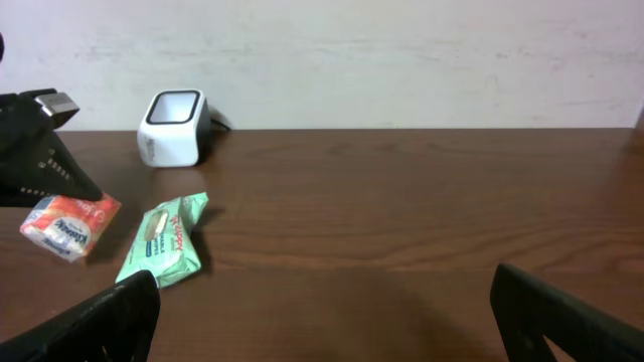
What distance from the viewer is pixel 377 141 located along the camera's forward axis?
0.552 m

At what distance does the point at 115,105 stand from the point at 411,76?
20.97 inches

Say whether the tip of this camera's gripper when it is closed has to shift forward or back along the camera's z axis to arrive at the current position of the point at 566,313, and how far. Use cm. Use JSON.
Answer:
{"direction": "back", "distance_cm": 2.5}

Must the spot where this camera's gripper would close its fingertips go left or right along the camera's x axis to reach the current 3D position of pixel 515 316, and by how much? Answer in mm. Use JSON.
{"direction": "right", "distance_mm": 52}

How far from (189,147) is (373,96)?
31.5cm

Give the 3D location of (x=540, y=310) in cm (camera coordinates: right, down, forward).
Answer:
(5.2, 3.1, 7.6)

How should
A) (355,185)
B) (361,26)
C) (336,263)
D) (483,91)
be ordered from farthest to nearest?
(483,91) > (361,26) > (355,185) > (336,263)

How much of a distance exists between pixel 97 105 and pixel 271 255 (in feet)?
1.632

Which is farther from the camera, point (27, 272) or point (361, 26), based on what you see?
point (361, 26)

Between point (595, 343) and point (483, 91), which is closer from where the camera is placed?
point (595, 343)

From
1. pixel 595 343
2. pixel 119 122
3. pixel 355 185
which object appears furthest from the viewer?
pixel 119 122

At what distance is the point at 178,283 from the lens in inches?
11.91

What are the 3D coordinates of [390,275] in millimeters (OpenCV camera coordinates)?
(67, 89, 303)

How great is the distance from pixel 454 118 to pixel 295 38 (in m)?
0.311

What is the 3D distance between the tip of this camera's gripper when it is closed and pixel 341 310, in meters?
0.192

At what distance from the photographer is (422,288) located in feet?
0.944

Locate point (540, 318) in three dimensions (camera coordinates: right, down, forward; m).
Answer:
(0.052, 0.032, 0.076)

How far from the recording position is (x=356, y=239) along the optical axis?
34.6 cm

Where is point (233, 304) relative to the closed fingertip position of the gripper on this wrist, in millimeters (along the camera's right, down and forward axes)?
(-73, 73, 186)

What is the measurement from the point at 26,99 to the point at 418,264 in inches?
15.31

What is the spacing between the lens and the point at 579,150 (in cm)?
50.3

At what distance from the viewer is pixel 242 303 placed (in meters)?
0.281

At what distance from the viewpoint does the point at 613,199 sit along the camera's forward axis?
39.1 cm

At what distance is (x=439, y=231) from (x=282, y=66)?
37.0 centimetres

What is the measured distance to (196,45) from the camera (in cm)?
53.7

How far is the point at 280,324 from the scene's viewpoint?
0.262m

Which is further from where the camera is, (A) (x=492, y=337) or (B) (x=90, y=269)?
(B) (x=90, y=269)
